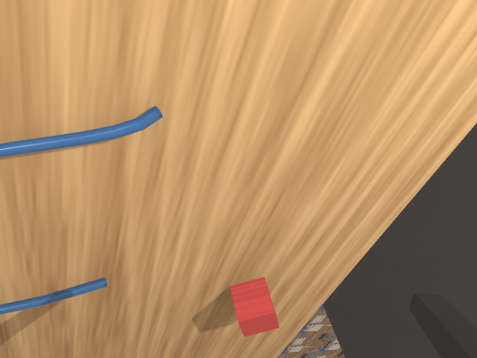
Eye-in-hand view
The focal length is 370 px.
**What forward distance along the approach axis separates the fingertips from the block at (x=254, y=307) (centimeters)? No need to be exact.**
13 cm

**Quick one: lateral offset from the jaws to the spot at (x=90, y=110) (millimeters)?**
49 mm to the left

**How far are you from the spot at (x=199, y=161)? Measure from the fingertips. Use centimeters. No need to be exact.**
11 cm

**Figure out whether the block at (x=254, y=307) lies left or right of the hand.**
right

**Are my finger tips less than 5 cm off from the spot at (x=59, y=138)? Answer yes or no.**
no

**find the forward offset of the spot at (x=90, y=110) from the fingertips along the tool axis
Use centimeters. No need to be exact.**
9 cm

